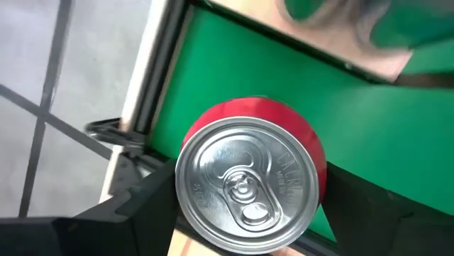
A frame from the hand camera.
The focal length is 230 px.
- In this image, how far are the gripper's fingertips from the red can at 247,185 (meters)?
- Around 0.023 m.
